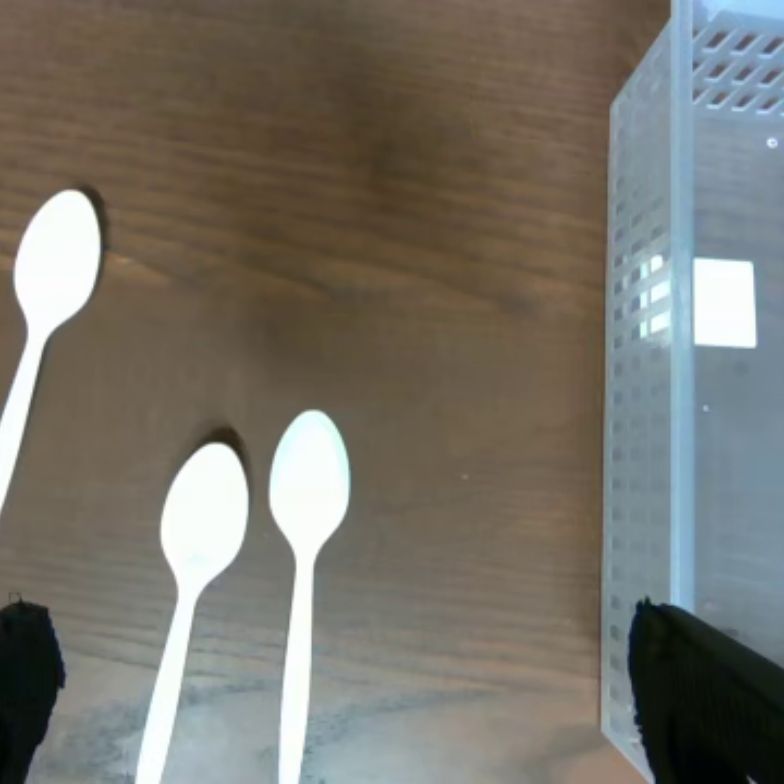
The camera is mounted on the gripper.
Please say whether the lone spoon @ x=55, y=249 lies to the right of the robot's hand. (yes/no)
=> No
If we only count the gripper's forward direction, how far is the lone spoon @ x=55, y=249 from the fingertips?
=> About 10.0 in
